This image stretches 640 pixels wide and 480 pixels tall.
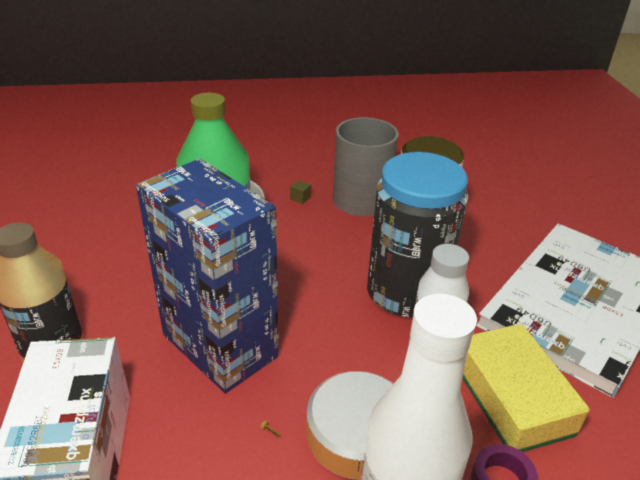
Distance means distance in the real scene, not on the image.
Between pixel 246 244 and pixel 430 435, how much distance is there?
0.680ft

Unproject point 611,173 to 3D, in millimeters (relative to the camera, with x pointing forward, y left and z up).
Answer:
(859, -409, 93)

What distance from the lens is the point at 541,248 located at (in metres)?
0.691

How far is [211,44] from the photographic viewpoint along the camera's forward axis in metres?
1.029

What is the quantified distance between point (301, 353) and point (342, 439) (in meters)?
0.126

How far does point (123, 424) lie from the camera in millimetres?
504

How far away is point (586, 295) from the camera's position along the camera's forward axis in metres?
0.631

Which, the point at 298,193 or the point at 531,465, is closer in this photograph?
the point at 531,465

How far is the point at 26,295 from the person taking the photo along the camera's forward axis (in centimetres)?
49.5

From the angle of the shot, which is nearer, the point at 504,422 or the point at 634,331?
the point at 504,422

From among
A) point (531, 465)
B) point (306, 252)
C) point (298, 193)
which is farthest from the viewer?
point (298, 193)

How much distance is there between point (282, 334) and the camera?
59.8cm

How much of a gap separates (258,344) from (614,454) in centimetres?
31.0

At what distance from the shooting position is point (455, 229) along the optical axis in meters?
0.562

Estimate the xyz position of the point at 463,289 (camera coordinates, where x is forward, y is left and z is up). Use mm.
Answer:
(521, -122, -42)

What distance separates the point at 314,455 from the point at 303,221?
0.324 m

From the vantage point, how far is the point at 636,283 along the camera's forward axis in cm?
64.8
